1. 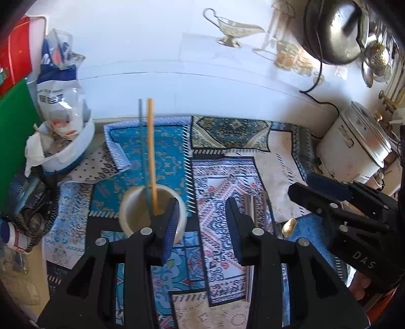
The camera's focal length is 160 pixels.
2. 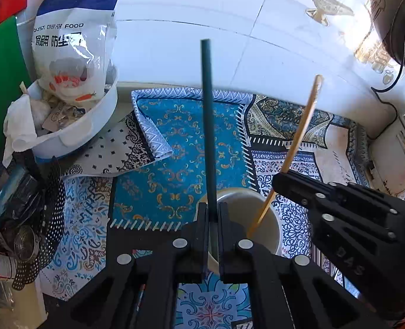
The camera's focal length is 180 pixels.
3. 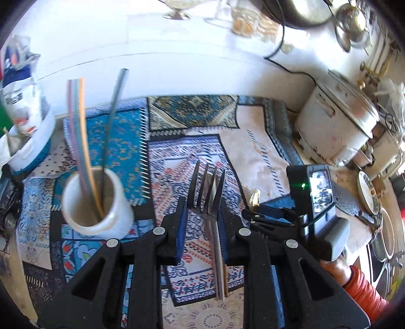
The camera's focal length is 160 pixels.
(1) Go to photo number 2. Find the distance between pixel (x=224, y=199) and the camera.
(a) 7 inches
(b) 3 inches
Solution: (a) 7 inches
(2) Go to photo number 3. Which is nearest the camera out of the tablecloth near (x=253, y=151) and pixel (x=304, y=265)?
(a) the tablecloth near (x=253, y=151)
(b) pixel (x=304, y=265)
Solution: (b) pixel (x=304, y=265)
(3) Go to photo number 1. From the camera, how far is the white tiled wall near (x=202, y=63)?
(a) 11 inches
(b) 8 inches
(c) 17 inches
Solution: (a) 11 inches
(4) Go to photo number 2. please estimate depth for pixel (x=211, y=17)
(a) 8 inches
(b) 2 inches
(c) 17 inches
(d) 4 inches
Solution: (a) 8 inches
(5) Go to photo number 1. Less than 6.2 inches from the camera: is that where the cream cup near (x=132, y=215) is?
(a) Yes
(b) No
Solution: (b) No
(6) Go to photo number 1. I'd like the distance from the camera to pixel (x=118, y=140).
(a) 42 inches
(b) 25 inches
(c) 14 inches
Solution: (c) 14 inches
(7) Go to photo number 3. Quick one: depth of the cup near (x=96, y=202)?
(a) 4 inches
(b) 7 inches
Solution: (b) 7 inches
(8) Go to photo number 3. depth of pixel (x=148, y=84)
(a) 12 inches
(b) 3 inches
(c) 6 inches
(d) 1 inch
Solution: (a) 12 inches
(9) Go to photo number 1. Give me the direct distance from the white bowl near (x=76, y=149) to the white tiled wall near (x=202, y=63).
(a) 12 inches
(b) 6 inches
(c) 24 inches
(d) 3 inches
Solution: (a) 12 inches
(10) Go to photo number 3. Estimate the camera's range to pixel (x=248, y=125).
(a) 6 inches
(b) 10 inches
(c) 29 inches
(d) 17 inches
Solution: (d) 17 inches
